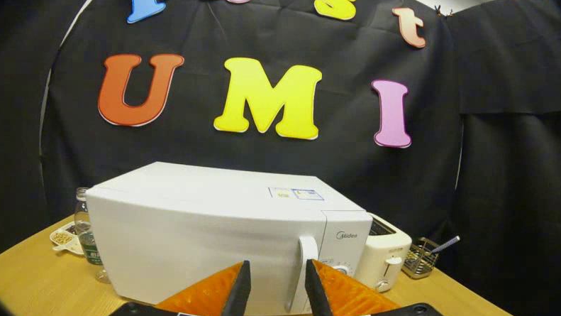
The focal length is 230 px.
Which is farther from the spot the photo was taken from, the white microwave seen at x=203, y=237 or the white toaster seen at x=384, y=251? Reply in plain English.
Answer: The white toaster is farther.
Which is farther from the spot the photo was taken from, the surface at x=360, y=301 or the surface at x=201, y=28? Reply in plain English.
Answer: The surface at x=201, y=28 is farther.
Which is farther from the spot the photo was taken from, the surface at x=164, y=122 or the surface at x=373, y=209? Reply in plain English.
Answer: The surface at x=373, y=209 is farther.
